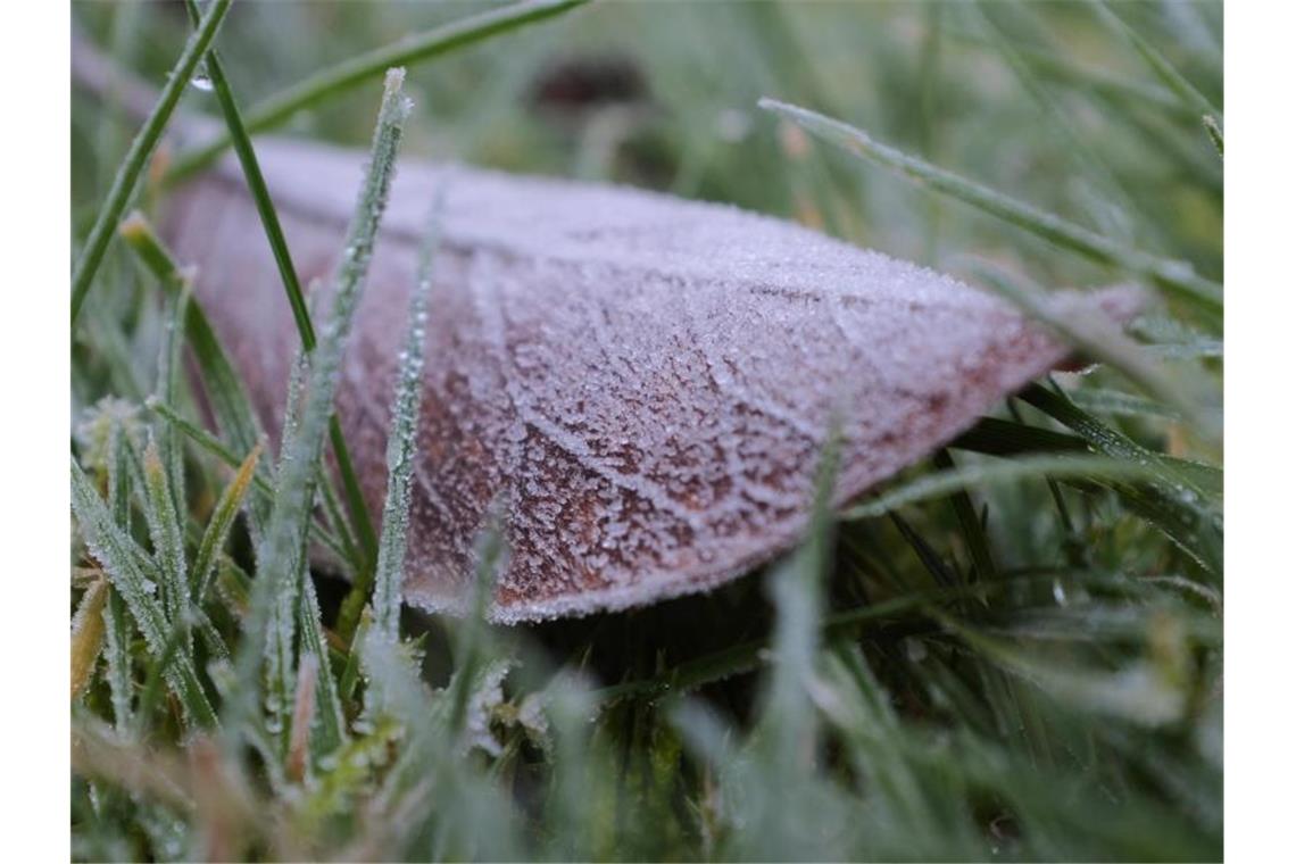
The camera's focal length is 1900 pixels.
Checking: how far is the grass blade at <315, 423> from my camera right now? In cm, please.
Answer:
approx. 13.2 cm
